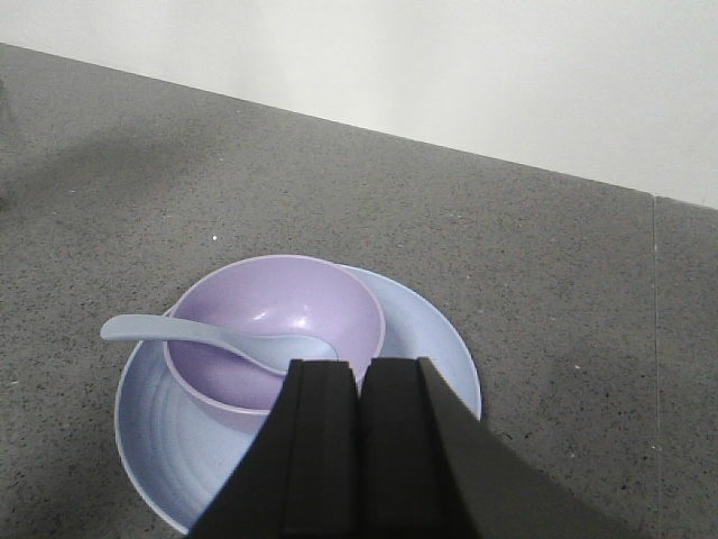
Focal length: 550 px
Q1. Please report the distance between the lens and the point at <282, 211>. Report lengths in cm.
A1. Its depth is about 55.3cm.

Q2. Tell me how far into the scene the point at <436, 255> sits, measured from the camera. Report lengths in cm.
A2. It's roughly 50.9cm from the lens.

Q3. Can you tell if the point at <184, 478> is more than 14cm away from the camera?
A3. yes

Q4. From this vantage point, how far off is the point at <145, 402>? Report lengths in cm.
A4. 34.4cm.

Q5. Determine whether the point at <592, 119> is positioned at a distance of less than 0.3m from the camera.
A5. no

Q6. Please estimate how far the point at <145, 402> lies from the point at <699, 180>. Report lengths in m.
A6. Estimated: 0.575m.

